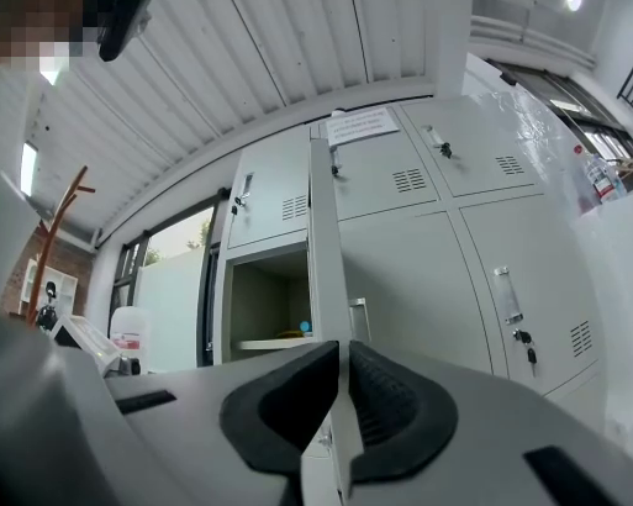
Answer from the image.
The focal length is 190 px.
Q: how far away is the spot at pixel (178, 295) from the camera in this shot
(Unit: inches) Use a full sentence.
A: Looking through the camera, the spot at pixel (178, 295) is about 64.9 inches away.
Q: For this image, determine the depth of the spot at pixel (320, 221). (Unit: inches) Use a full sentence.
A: In this image, the depth of the spot at pixel (320, 221) is roughly 5.4 inches.
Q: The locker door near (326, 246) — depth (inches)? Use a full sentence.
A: The camera is separated from the locker door near (326, 246) by 5.2 inches.
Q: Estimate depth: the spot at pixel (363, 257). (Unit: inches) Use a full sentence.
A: The camera sees the spot at pixel (363, 257) at a depth of 14.1 inches.
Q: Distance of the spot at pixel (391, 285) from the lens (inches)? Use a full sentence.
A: Relative to the camera, the spot at pixel (391, 285) sits at a depth of 12.6 inches.
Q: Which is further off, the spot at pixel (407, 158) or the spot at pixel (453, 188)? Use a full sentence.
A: Of the spot at pixel (407, 158) and the spot at pixel (453, 188), the camera is farther from the spot at pixel (407, 158).
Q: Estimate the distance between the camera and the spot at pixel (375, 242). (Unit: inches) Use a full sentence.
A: In this image, the depth of the spot at pixel (375, 242) is roughly 14.2 inches.
